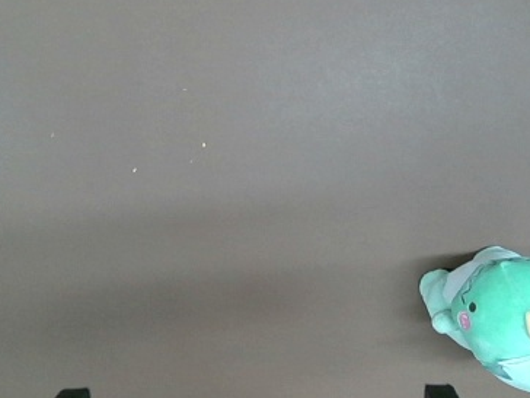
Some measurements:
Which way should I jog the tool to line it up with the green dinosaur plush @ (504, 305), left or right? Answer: Right.
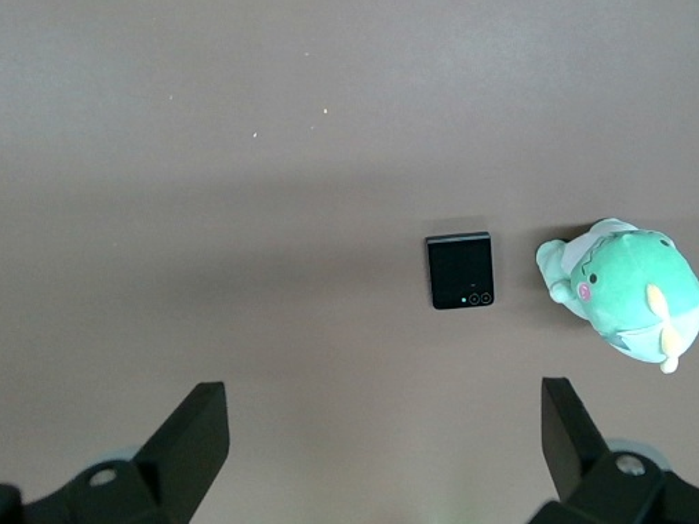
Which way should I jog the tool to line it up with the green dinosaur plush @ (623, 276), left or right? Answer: Right.
